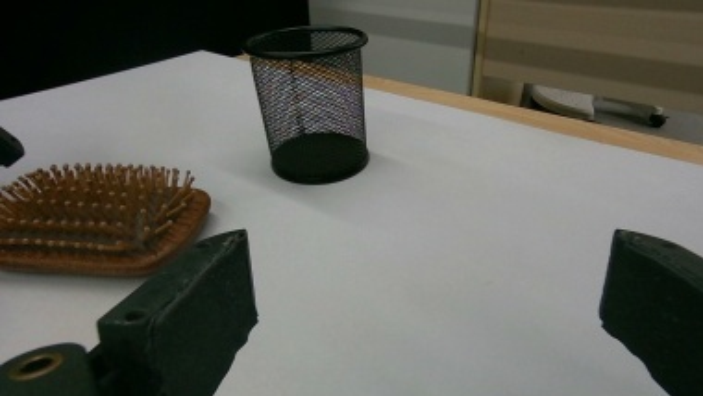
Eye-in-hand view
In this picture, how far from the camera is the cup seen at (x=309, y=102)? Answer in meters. 0.278 m.
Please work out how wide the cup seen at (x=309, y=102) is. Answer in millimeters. 75 mm.
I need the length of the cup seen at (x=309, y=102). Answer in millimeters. 127 mm.
